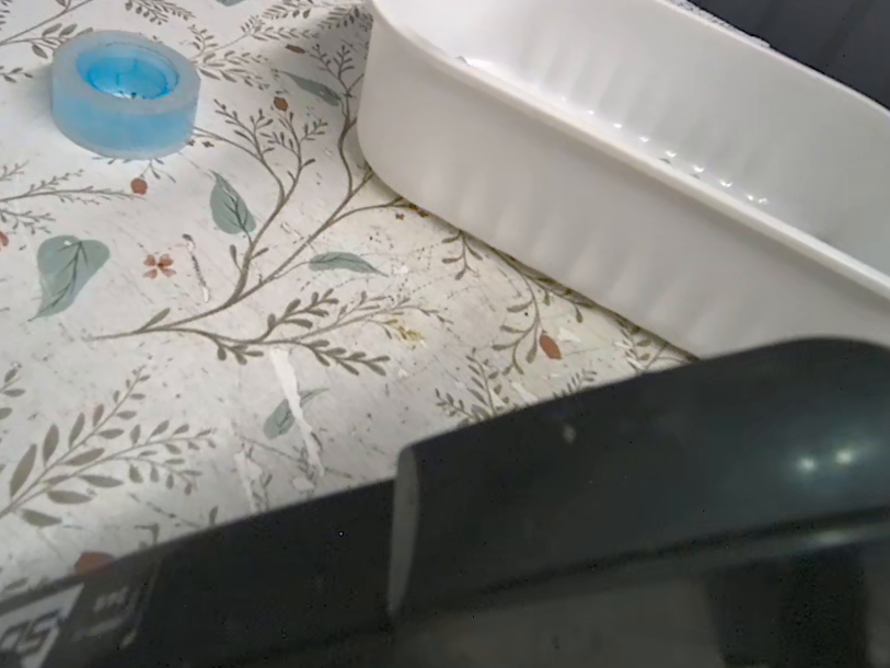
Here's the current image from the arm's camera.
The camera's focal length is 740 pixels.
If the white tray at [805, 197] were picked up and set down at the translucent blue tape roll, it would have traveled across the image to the left.
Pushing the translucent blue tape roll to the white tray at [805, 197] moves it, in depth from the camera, farther
